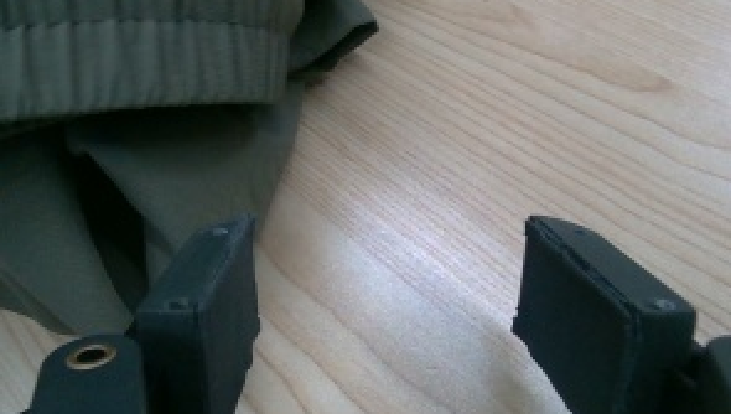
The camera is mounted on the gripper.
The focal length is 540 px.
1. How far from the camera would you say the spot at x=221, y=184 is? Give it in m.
Roughly 0.118 metres.
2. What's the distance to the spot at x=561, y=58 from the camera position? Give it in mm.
Roughly 171 millimetres.
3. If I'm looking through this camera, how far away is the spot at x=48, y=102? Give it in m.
Roughly 0.089 metres.
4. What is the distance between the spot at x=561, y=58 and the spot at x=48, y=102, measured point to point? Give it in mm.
Roughly 143 millimetres.
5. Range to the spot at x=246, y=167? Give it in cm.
Roughly 13.1 centimetres.
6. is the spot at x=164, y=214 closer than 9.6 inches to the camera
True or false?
True.
